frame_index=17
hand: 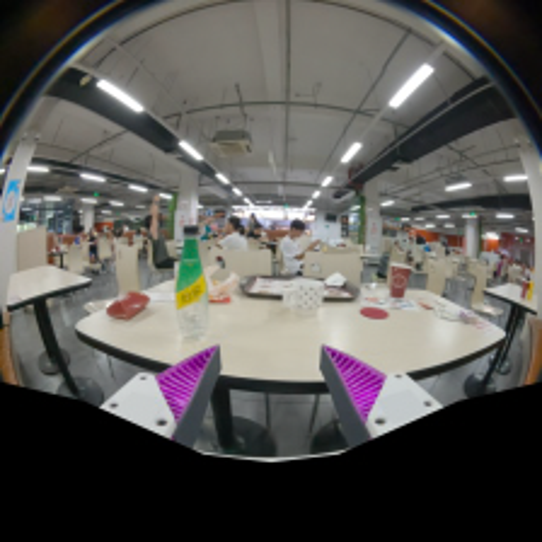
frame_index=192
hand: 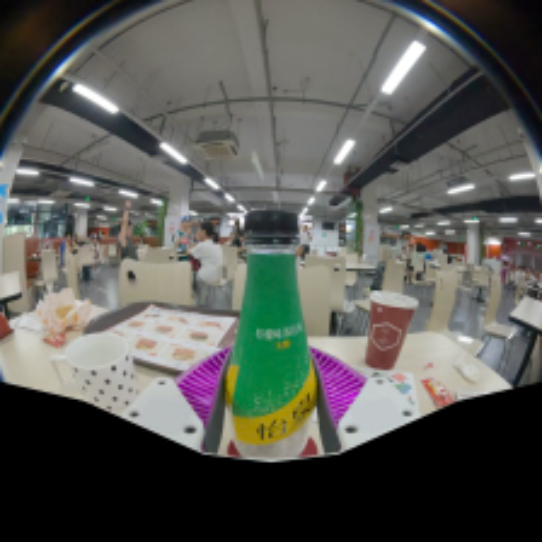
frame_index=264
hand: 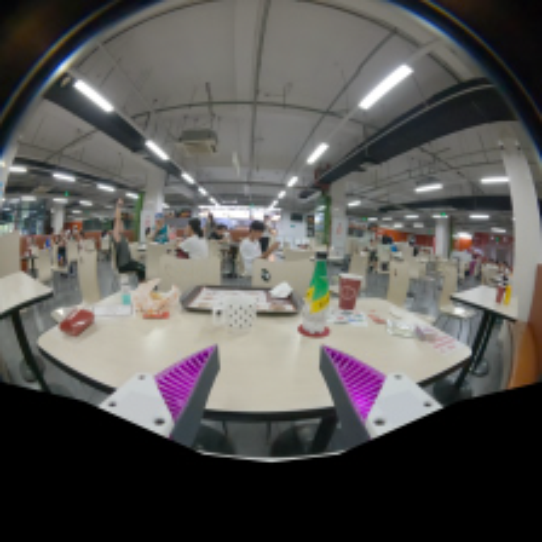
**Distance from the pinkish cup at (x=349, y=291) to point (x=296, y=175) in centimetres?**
About 600.7 cm apart.

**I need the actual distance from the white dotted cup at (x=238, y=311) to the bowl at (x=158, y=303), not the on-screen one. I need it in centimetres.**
Roughly 26.4 cm.

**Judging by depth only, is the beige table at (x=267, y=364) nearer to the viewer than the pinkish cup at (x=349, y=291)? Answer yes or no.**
Yes

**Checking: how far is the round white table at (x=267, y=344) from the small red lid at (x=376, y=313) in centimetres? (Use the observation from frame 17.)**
The distance is about 34.3 cm.

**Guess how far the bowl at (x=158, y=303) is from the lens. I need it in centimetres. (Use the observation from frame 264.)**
The camera is 56.4 cm from the bowl at (x=158, y=303).

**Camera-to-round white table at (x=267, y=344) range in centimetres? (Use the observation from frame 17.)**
I'd say 36.9 cm.

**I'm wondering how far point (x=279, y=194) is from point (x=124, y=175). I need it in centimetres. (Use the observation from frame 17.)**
It comes to 618.4 cm.

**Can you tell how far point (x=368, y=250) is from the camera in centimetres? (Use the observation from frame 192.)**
Approximately 604.7 cm.

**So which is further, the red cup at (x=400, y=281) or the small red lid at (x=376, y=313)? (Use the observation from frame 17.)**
The red cup is further.

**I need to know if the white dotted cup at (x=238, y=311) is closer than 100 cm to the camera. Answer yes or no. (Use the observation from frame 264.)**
Yes

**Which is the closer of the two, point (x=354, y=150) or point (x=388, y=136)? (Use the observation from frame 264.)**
The nearer one is point (x=388, y=136).

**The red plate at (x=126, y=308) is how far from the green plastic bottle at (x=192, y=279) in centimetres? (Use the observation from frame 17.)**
About 22.1 cm, straight-line.

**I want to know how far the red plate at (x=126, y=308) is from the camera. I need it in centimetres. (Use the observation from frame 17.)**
The depth is 39.5 cm.

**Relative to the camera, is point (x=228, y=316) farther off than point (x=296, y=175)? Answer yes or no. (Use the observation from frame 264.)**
No

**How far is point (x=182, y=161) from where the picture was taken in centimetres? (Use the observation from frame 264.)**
Somewhere near 567.0 cm.

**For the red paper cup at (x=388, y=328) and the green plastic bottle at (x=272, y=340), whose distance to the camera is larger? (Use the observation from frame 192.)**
Probably the red paper cup.

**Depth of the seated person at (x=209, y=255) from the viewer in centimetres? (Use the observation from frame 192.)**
The camera is 249.5 cm from the seated person at (x=209, y=255).

